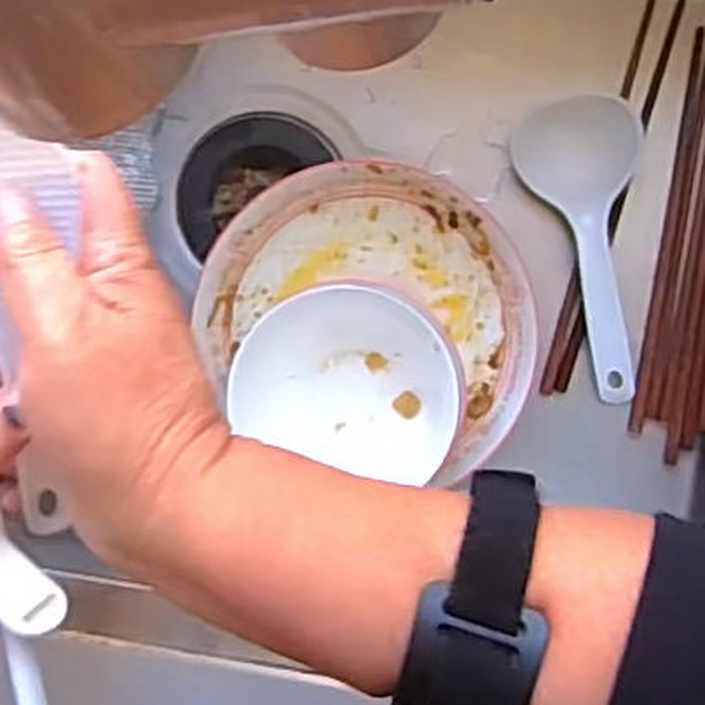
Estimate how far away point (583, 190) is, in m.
0.569
